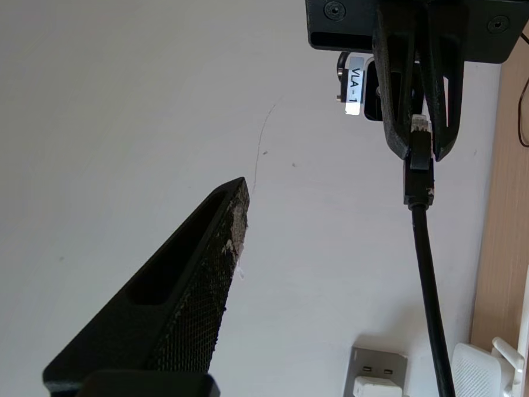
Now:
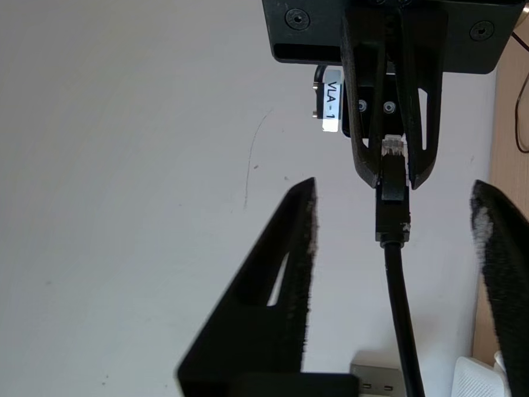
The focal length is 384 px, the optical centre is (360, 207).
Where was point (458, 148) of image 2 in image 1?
[462, 141]
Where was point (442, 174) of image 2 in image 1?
[445, 166]
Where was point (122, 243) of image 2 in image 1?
[132, 223]
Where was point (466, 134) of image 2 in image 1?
[469, 128]
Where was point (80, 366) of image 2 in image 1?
hidden
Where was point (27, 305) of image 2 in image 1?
[40, 281]
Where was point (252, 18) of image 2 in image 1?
[264, 8]
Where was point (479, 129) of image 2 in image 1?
[482, 124]
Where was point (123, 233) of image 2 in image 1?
[134, 214]
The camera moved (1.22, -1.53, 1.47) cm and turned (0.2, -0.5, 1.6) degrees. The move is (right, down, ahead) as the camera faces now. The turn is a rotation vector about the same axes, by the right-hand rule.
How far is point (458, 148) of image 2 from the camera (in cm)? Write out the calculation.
Match in image 1: (462, 141)
Lens distortion: small
Corrected for the turn = (462, 141) rotated by (-0.2, 0.5, -1.6) degrees = (464, 139)
Shift in y = 139 - 148 = -9 px, too small to triangulate
Estimated depth ≈ 62.9 cm
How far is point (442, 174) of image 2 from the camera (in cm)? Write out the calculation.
Match in image 1: (445, 166)
Lens distortion: small
Corrected for the turn = (445, 166) rotated by (-0.2, 0.5, -1.6) degrees = (447, 165)
Shift in y = 165 - 174 = -9 px, too small to triangulate
Estimated depth ≈ 61.5 cm
